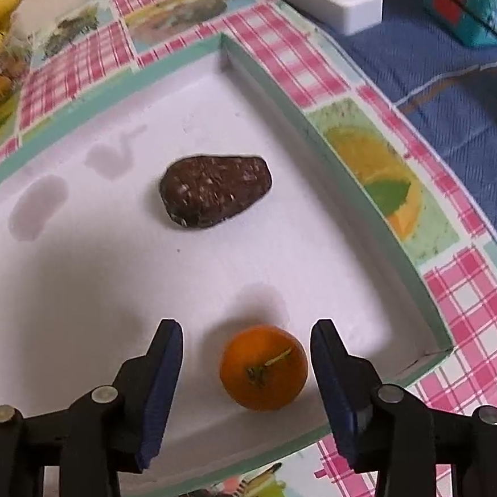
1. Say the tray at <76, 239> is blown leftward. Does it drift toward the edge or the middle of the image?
The edge.
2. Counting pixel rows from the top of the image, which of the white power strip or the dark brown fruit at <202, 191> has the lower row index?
The white power strip.
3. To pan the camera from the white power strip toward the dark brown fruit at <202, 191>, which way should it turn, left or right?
Left.
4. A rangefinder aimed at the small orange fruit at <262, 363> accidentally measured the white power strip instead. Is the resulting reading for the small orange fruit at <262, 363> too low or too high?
Too high.
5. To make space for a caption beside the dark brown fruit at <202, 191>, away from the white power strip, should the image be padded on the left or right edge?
Left.
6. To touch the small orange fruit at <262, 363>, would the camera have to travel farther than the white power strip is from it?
No.
